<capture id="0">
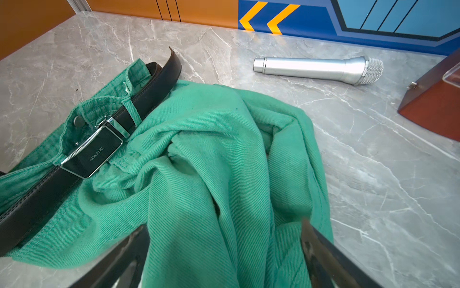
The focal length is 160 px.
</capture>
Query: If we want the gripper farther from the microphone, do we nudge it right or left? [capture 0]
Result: left
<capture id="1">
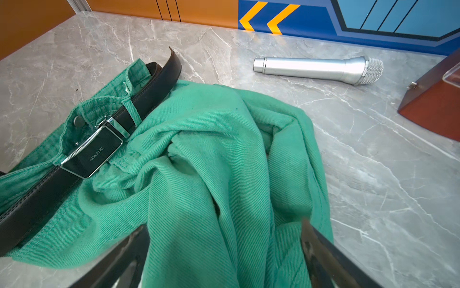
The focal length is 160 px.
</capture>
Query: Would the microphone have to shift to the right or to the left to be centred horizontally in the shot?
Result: left
